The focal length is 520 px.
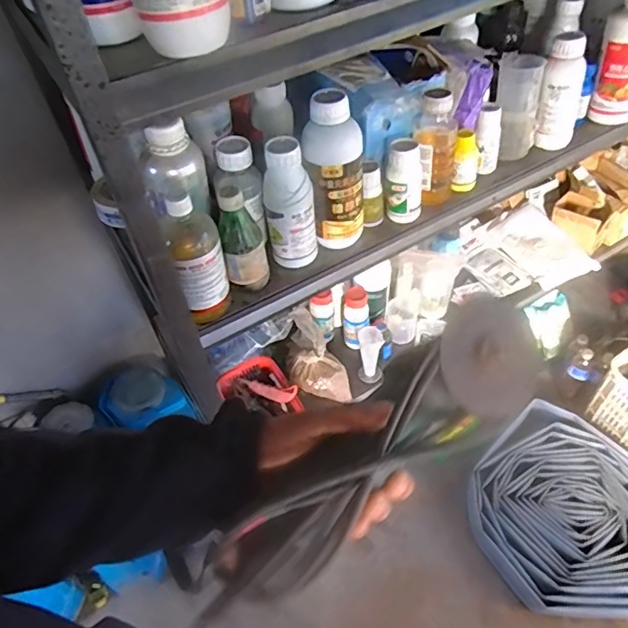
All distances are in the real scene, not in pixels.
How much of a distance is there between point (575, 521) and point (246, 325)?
47.02 inches

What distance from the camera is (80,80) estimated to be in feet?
1.45

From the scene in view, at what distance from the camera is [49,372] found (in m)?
1.35

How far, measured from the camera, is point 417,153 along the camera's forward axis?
80.4cm

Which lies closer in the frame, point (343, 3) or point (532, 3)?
point (343, 3)

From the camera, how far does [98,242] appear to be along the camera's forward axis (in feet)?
4.12

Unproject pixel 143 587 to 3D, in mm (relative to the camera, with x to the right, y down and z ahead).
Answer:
(-459, 738, 1409)

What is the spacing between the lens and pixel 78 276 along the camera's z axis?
128.8 centimetres

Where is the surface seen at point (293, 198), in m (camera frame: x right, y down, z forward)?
(-0.029, -0.161, 0.726)

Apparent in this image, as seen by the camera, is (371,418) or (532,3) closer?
(371,418)

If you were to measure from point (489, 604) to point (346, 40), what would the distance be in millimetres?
1432

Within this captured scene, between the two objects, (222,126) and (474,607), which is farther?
(474,607)

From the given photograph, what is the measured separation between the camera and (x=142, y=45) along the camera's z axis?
1.731ft

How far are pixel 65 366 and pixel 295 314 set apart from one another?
0.64 m

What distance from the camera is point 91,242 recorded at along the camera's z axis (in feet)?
4.11

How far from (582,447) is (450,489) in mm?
417

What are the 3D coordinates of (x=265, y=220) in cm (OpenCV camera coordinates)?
(-7.3, -14.1, 78.5)

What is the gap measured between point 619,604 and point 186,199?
147.4 centimetres

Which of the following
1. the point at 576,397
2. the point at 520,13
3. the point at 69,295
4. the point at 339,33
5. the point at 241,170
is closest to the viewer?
the point at 339,33

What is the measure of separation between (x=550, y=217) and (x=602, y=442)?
0.72 meters

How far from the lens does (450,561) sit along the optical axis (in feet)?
4.75

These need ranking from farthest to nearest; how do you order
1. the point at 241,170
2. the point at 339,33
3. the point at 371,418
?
the point at 241,170 → the point at 339,33 → the point at 371,418

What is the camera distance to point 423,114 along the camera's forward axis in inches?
32.65
